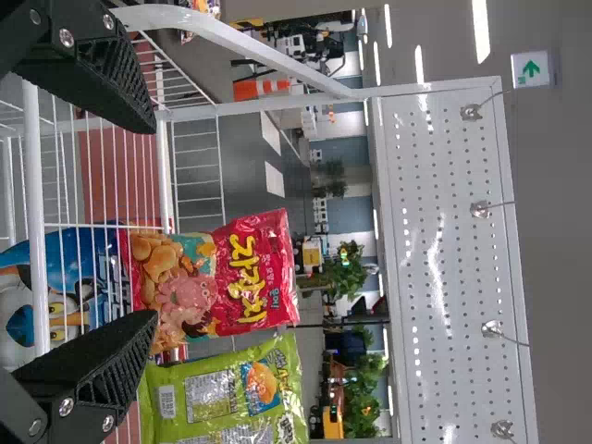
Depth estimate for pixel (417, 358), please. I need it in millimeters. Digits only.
561

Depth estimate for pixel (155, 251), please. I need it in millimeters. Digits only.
482

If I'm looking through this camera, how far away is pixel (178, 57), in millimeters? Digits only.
1167

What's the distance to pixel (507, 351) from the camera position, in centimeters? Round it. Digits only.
55

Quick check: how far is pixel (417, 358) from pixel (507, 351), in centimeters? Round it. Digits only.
14

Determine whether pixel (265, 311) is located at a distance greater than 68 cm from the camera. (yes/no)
No.

